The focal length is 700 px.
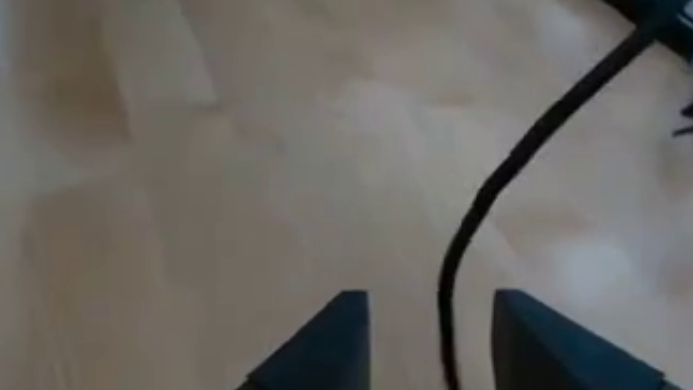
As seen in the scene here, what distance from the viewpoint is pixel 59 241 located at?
0.242 meters

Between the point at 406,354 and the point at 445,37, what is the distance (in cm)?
23.8

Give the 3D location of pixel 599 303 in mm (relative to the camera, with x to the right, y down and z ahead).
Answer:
(94, 40, 256)

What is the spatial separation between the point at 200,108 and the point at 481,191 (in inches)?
5.12

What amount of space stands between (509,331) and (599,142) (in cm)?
27.7

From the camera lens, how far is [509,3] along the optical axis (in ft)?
1.529

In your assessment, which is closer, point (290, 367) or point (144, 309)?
point (290, 367)

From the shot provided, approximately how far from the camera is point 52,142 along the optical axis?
284 mm

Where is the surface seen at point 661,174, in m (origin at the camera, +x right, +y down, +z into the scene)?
(0.151, -0.010, 0.330)

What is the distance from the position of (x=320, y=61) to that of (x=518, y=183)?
125mm

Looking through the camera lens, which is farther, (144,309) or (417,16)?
(417,16)

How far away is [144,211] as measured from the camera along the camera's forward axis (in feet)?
0.853

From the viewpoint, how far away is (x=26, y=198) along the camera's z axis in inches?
10.09

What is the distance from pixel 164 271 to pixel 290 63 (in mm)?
156

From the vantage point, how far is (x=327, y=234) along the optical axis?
0.864 ft

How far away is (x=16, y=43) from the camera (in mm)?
336

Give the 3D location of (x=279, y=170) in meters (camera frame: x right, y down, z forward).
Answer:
(-0.027, -0.010, 0.290)

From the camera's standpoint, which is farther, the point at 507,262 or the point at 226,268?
the point at 507,262

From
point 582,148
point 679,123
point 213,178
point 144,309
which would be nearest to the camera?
point 144,309

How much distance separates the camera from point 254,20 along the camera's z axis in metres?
0.392

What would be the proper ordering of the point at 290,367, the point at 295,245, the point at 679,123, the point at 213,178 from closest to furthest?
the point at 290,367
the point at 295,245
the point at 213,178
the point at 679,123

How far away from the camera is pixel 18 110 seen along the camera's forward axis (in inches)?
11.69

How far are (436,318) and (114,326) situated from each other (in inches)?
4.12
